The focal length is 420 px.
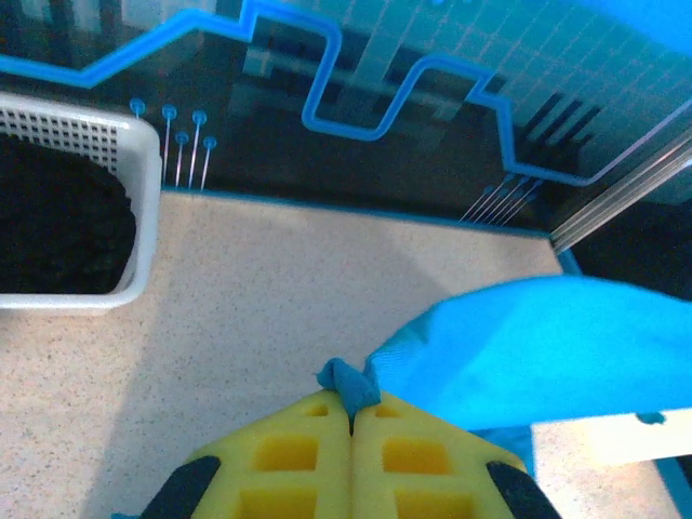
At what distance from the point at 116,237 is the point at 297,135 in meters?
0.276

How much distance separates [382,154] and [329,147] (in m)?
0.088

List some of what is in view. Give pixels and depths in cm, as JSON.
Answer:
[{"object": "black t-shirt", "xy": [54, 216], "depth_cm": 46.2}, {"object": "white basket", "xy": [138, 205], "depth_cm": 48.8}]

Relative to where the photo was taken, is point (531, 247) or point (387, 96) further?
point (531, 247)

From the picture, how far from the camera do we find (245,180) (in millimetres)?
654

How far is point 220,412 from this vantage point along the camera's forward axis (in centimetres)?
48.4

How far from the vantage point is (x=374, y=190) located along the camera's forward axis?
73.2 centimetres

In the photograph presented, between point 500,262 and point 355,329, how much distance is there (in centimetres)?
36.8

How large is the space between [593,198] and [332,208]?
556mm

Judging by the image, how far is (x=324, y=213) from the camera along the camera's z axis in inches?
28.01

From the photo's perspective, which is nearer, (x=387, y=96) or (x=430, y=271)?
(x=387, y=96)

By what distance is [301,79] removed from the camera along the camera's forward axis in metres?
0.524

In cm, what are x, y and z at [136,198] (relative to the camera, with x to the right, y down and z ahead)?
(-25.5, -7.4, 51.0)

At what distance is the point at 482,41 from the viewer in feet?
1.716

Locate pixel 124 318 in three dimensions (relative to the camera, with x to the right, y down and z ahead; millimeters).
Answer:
(-263, 71, 498)

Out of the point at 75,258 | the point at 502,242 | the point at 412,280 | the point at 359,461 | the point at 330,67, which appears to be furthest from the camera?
the point at 502,242

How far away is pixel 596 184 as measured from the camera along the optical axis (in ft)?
2.699

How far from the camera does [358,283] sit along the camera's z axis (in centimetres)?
66.0
